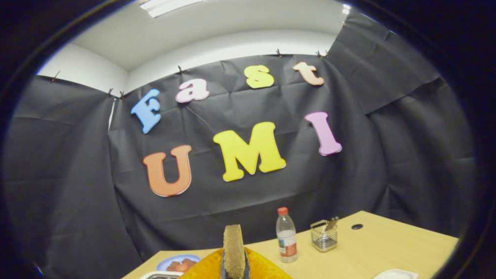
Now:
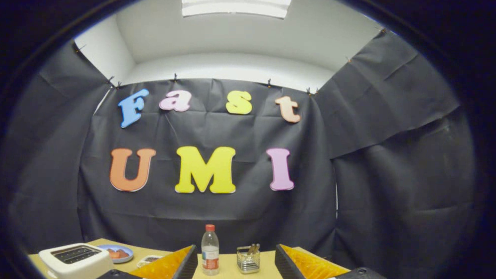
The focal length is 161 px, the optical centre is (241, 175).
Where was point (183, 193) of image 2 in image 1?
[234, 181]
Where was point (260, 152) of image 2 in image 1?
[299, 119]
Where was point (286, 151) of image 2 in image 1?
[323, 114]
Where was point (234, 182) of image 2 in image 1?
[282, 156]
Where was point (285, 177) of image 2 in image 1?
[331, 140]
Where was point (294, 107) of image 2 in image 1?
[313, 71]
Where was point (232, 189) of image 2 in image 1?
[283, 163]
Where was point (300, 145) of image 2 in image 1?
[334, 106]
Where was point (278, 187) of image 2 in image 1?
[327, 152]
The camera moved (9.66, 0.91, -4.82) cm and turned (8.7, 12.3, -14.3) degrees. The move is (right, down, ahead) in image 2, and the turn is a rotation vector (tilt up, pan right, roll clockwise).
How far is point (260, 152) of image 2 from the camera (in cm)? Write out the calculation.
Same point in image 1: (299, 119)
Lens distortion: too large to triangulate
Depth ≈ 103.2 cm
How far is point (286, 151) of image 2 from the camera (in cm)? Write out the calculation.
Same point in image 1: (323, 114)
Lens distortion: too large to triangulate
Depth ≈ 104.9 cm
